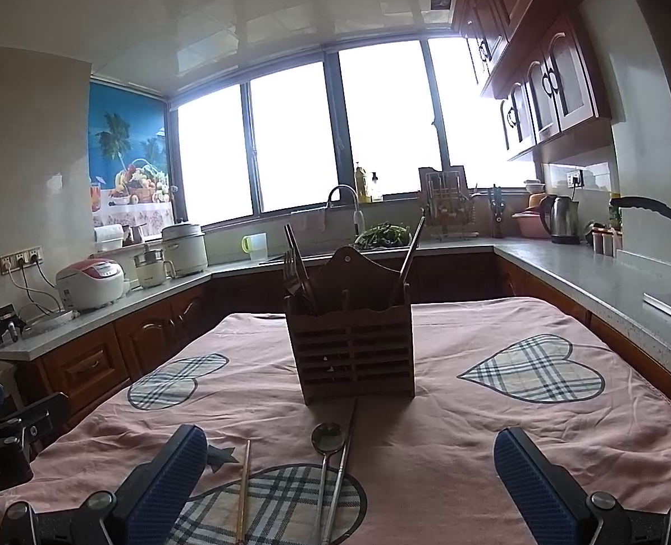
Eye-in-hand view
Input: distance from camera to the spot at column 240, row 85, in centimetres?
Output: 235.9
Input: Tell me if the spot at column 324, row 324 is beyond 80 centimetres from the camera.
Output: no
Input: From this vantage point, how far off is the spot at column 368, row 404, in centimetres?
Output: 39.0
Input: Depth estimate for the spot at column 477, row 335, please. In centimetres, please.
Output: 55.9
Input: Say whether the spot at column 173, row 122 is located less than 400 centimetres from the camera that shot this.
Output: yes
